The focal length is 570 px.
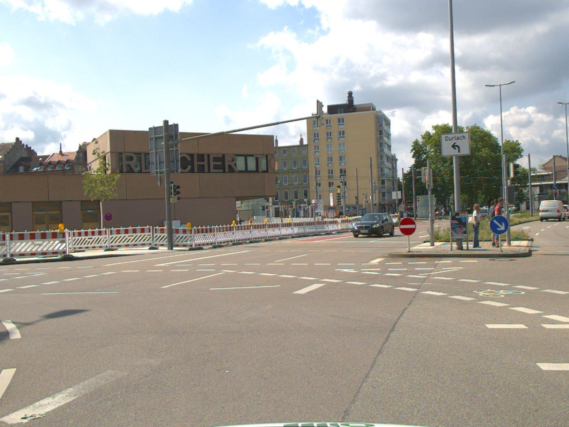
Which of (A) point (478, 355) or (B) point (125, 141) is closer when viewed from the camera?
(A) point (478, 355)

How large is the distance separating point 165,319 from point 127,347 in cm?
165

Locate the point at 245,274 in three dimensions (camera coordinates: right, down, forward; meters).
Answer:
(-0.99, 1.46, 14.51)

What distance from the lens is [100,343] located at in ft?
22.7

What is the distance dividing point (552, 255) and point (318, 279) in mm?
8691

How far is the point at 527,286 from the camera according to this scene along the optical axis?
10.9 m

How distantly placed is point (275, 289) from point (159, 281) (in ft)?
10.4

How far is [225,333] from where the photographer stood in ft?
24.0

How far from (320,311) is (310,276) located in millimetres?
4917

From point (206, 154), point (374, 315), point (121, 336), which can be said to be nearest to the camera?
point (121, 336)

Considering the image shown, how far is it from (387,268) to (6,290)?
361 inches

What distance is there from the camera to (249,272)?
590 inches

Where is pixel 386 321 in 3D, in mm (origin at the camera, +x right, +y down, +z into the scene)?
(1404, 1428, 7931)

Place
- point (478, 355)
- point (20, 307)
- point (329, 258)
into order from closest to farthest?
point (478, 355), point (20, 307), point (329, 258)

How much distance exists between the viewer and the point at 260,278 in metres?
13.6

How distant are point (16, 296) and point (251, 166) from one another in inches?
1360

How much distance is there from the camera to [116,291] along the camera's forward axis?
11.8m

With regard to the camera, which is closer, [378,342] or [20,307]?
[378,342]

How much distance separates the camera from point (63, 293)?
11774 millimetres

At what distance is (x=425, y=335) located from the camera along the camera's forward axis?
6.97 m

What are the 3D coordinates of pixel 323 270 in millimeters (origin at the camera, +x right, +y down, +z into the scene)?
(1014, 1420, 14919)

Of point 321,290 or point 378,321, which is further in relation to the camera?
point 321,290

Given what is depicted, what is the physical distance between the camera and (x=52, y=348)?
265 inches
